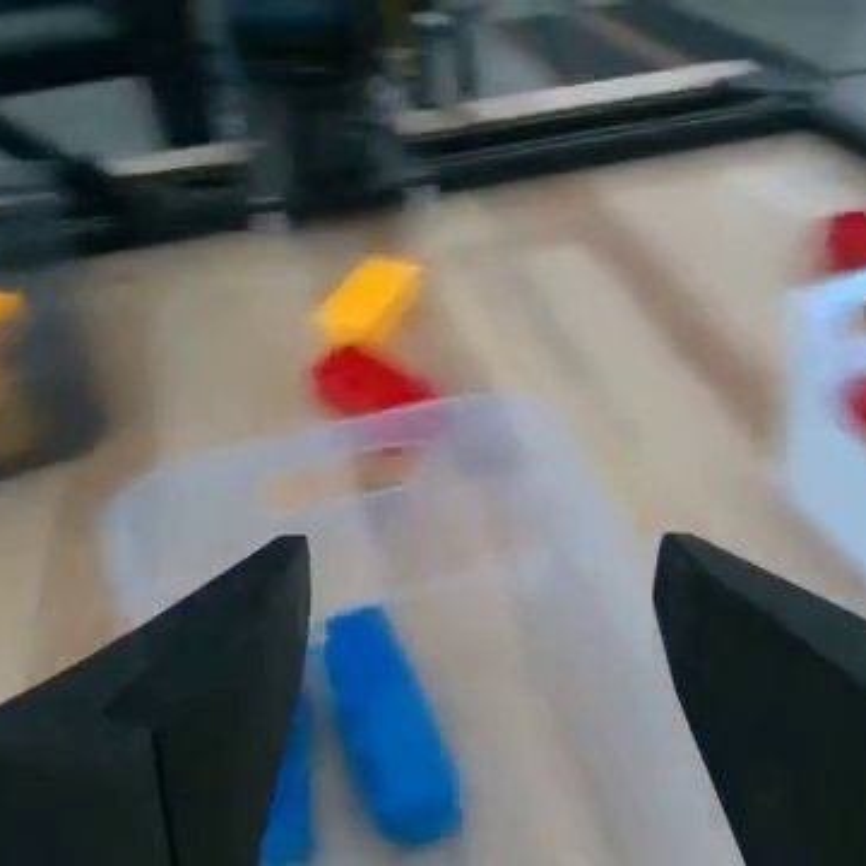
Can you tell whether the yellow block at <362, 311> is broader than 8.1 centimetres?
no

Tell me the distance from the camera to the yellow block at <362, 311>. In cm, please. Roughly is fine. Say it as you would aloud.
forty-two centimetres

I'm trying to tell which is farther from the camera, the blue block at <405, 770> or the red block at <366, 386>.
the red block

